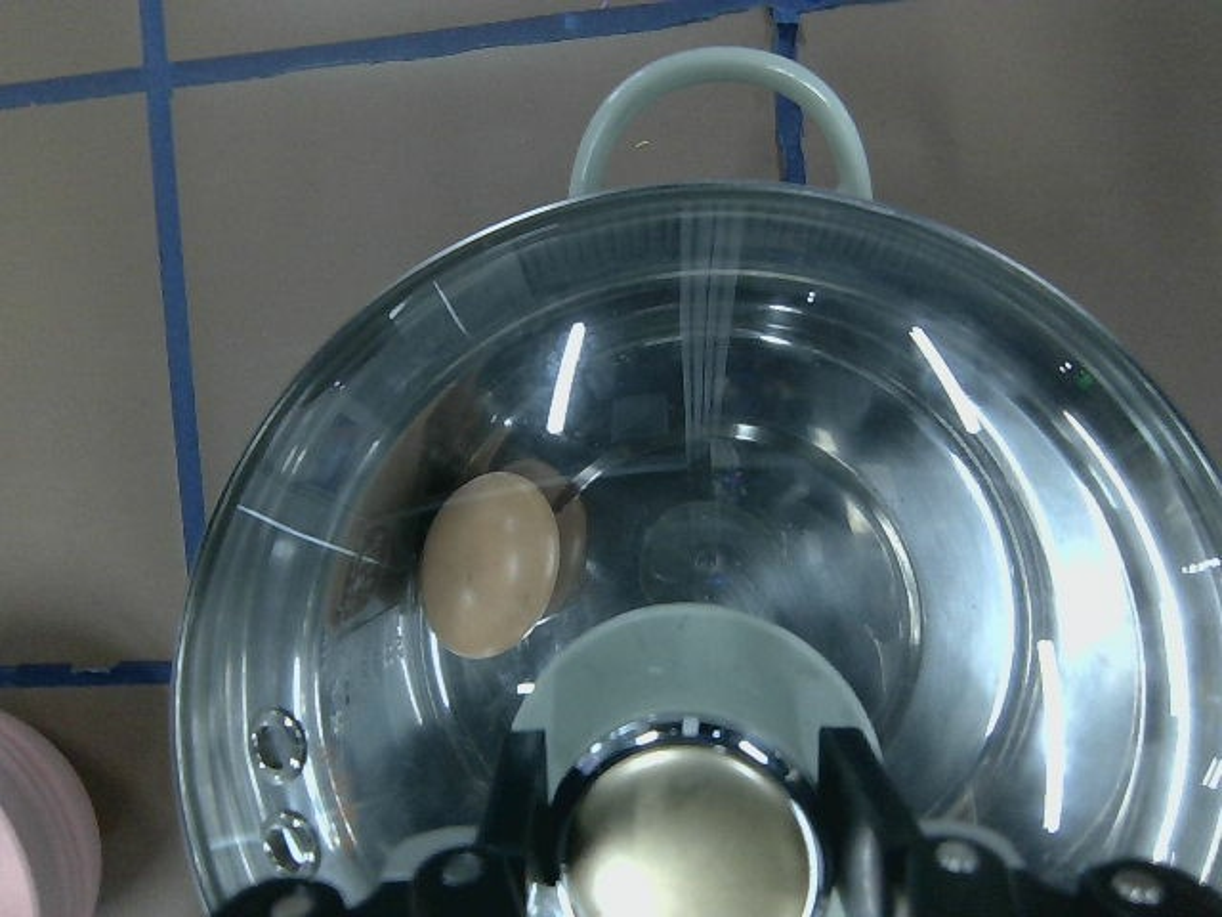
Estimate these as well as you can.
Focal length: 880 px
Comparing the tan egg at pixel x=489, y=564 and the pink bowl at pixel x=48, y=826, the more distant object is the pink bowl.
